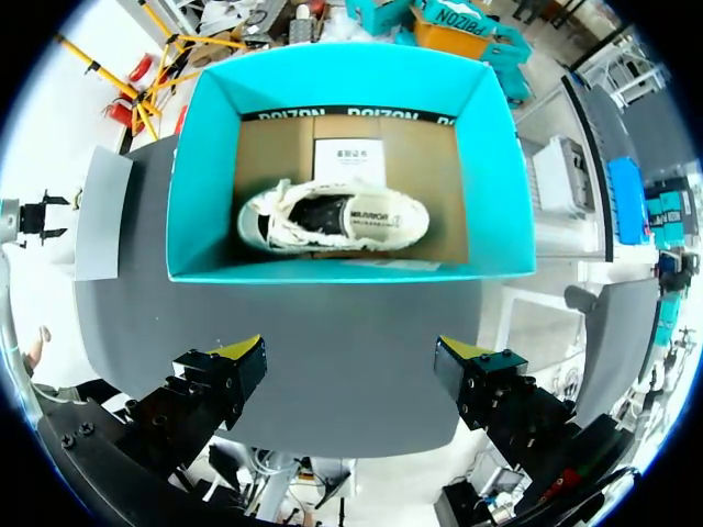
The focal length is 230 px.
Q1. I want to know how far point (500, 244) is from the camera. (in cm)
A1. Approximately 26.0 centimetres.

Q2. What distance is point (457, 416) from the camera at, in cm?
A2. It's 35.8 centimetres away.

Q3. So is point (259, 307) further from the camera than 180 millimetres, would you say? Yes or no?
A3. Yes.

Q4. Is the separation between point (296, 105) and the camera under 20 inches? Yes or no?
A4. Yes.

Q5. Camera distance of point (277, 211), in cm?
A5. Looks like 26.1 centimetres.

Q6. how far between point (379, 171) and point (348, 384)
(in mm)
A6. The distance is about 352 millimetres.

